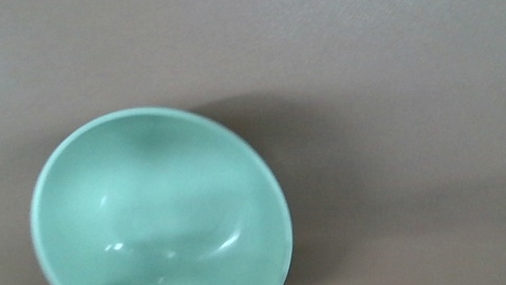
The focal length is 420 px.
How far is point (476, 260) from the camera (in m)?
0.26
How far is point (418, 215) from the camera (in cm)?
25.4
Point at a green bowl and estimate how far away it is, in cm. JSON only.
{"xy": [163, 227], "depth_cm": 26.2}
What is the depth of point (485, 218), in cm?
25.2
